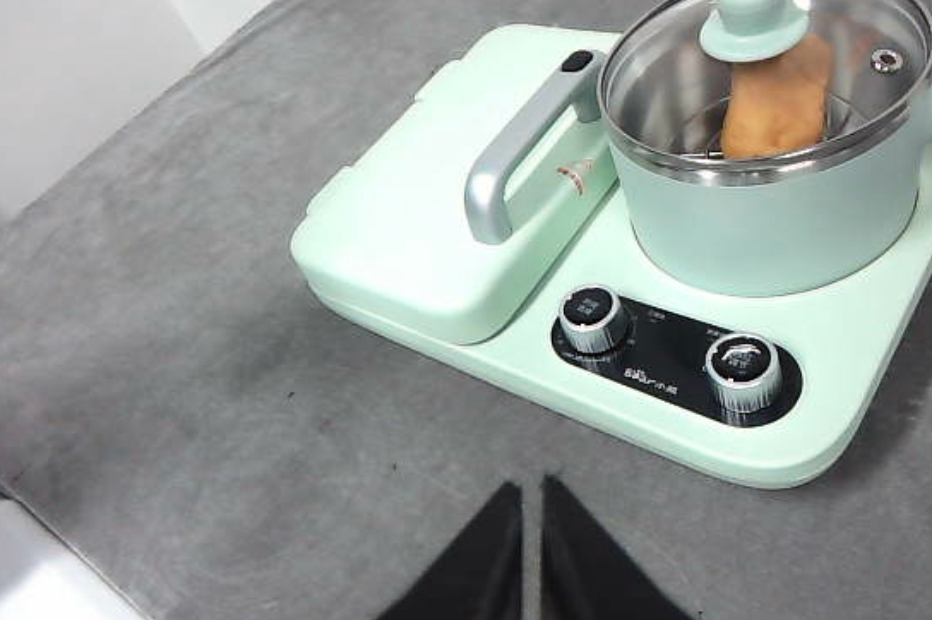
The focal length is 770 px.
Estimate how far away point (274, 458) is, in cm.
49.6
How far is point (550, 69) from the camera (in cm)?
52.4
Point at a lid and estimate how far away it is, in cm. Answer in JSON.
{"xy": [663, 88], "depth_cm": 41.4}
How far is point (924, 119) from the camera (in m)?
0.35
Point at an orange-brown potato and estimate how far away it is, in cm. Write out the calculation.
Pixel: (778, 93)
Endpoints: (732, 91), (824, 102)
Size in pixels = √((824 − 732)² + (102 − 91)²) = 93 px
True size ≈ 4.4 cm
Distance = focal length × true size / size in pixels = 770 × 4.4 / 93 = 36.4 cm
